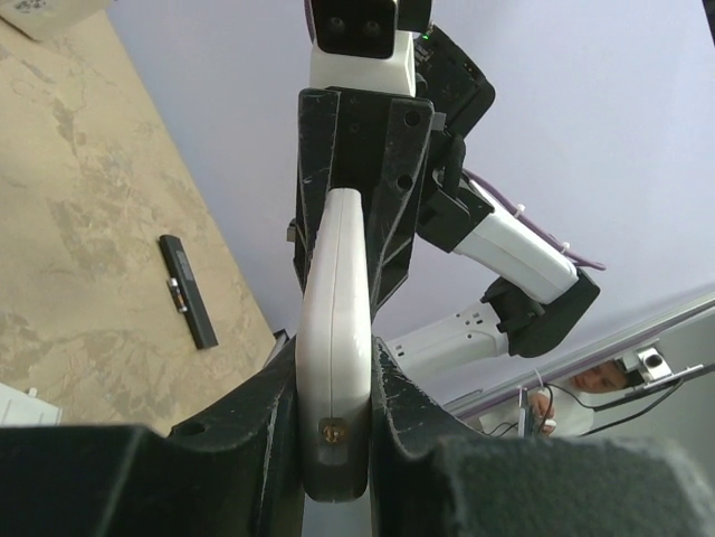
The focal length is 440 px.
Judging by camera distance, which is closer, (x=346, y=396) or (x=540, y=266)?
(x=346, y=396)

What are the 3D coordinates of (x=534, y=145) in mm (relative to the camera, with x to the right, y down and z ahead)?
(307, -227, 781)

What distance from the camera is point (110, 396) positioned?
356mm

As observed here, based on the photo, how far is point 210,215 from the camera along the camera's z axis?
770 mm

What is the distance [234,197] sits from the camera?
79.8cm

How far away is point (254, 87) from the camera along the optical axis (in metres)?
0.765

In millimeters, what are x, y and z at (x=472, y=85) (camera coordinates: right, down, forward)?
(73, -127, 296)

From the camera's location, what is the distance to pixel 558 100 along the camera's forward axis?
76.7cm

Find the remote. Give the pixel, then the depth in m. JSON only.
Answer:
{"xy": [335, 324], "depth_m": 0.095}

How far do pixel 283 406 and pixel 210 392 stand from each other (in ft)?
1.543

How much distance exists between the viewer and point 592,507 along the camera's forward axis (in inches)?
1.16

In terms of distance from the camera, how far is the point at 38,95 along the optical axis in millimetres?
441

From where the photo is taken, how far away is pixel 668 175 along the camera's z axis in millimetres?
791

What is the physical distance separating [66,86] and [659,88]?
2.996ft

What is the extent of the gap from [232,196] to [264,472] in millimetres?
780

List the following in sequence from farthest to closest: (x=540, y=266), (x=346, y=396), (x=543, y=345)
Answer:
(x=543, y=345), (x=540, y=266), (x=346, y=396)

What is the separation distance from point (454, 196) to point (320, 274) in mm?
250

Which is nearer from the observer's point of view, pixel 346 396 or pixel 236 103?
pixel 346 396
